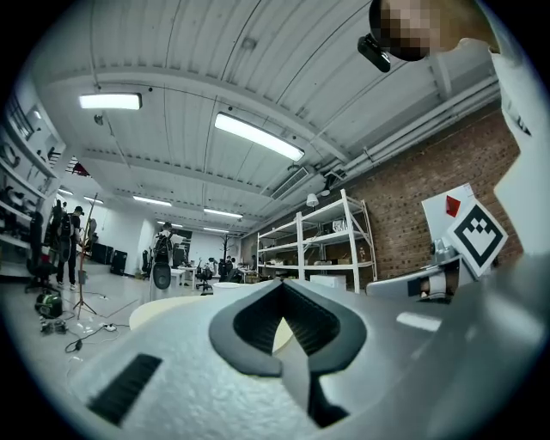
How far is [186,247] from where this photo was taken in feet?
15.079

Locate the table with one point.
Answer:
(158, 310)

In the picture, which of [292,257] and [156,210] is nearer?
[292,257]

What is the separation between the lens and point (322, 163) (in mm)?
2327

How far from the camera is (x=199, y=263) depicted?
4518 millimetres

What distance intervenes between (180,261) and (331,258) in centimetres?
459.0

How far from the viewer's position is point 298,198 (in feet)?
9.942

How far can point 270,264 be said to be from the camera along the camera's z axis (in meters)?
3.229

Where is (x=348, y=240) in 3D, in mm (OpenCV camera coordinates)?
(1190, 355, 2021)

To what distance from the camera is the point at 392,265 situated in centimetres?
139.7

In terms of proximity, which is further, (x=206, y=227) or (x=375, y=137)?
(x=206, y=227)

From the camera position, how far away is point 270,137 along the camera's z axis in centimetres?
140.0

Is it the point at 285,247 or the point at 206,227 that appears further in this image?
the point at 206,227

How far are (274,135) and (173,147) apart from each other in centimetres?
190.0

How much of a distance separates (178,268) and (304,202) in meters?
4.424

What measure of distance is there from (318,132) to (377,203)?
1388mm

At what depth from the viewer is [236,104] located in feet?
4.254

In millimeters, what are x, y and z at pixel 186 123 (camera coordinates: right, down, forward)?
(-1359, -1424, 1422)
